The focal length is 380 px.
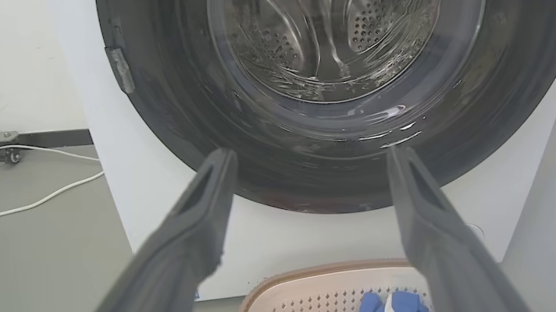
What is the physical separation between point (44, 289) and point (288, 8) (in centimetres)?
67.4

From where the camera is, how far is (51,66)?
40.45 inches

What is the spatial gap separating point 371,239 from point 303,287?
5.17 inches

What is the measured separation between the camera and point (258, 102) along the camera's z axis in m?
0.482

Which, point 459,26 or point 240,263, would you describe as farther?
point 240,263

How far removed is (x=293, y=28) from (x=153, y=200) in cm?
28.7

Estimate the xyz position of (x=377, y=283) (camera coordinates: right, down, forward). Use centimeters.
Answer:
(14.3, 18.5, 55.1)

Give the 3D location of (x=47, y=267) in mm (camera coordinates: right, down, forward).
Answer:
(-438, 213, 798)

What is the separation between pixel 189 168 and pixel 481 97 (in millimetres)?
354

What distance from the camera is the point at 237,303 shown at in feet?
2.193

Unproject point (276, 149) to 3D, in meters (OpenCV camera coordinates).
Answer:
(-0.001, -0.008, 0.472)

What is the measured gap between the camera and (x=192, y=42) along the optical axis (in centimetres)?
41.3

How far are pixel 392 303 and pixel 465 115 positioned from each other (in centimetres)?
26.5

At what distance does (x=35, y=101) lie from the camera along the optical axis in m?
1.083

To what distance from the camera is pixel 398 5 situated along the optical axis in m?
0.434

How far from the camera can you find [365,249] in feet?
1.985

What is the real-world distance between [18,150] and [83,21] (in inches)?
35.37

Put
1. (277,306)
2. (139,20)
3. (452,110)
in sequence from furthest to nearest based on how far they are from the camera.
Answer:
(277,306), (452,110), (139,20)

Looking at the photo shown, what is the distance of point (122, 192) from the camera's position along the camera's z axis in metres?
0.524

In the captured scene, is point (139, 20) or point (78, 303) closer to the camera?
point (139, 20)

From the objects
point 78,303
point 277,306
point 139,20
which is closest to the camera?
point 139,20

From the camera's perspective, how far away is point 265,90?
0.484 m

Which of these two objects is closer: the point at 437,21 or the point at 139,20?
the point at 139,20
